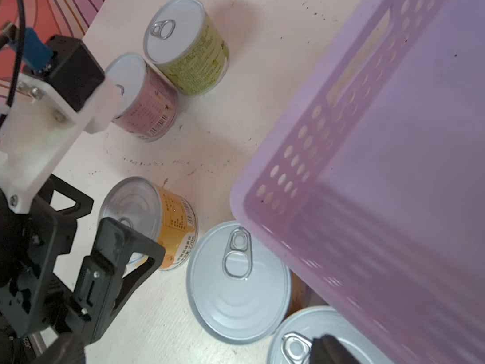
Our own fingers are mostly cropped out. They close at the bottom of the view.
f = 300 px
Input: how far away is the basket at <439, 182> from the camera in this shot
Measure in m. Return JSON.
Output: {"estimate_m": 0.214}
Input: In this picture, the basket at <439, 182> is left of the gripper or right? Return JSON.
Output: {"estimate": "right"}
